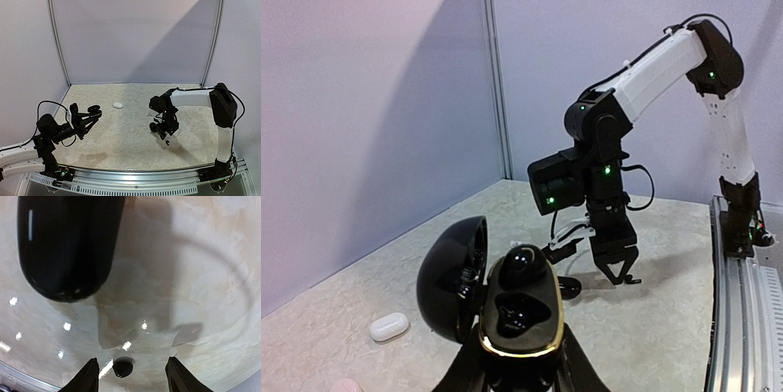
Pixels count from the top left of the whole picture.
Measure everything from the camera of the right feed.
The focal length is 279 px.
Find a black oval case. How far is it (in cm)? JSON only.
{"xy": [569, 286], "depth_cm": 41.9}
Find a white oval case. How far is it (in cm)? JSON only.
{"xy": [389, 328], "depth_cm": 35.6}
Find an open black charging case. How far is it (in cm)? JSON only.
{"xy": [520, 342], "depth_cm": 6.2}
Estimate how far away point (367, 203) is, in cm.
61.1
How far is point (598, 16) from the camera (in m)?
0.678
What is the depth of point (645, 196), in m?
0.800
